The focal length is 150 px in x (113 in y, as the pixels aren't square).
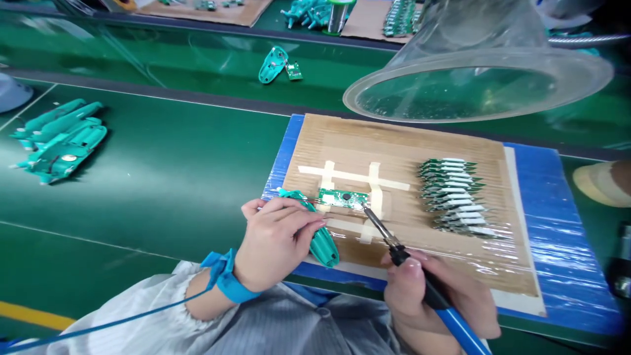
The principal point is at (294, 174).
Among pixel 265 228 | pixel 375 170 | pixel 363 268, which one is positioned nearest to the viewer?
pixel 265 228

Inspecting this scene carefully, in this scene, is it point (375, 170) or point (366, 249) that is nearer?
point (366, 249)

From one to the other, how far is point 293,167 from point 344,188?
9.1 centimetres

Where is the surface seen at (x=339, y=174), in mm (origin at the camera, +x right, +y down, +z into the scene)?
(74, -1, 252)

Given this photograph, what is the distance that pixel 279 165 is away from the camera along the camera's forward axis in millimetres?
268

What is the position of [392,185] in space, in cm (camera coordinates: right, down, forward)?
(15.6, 2.1, 24.6)

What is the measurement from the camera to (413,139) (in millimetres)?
271

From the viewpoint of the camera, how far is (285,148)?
0.919ft

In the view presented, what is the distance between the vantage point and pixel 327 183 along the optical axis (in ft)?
0.780

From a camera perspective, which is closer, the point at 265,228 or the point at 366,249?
the point at 265,228

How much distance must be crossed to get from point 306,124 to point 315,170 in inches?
4.73

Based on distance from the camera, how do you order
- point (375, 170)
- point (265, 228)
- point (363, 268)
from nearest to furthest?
point (265, 228) → point (363, 268) → point (375, 170)

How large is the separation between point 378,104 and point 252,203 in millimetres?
252

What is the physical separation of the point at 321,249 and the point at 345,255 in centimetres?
4.2

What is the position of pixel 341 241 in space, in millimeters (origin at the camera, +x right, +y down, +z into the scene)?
(66, 125, 216)

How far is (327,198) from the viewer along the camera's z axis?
0.724 ft

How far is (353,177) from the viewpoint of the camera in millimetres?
251

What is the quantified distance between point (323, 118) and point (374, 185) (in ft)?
0.611

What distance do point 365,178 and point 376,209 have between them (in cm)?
6.6

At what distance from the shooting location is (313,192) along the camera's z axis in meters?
0.243

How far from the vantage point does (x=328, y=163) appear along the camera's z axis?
0.260 m

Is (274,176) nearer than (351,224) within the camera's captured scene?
No

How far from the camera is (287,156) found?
0.904 ft
